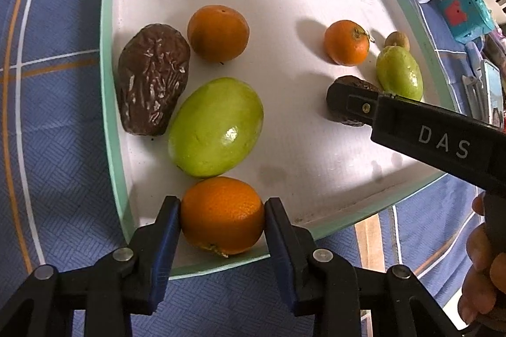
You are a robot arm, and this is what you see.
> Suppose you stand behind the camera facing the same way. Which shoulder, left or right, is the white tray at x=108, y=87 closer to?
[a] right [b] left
b
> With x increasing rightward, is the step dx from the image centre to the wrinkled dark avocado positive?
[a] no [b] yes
a
